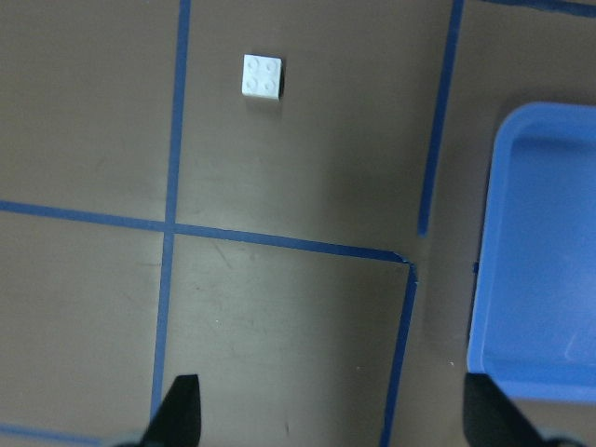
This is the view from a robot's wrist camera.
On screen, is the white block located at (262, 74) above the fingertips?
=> yes
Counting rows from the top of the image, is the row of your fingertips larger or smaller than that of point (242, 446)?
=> smaller
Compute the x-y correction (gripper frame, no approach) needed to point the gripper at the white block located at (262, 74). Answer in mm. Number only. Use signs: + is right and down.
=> -43, -158
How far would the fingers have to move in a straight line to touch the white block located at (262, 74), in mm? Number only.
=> 262
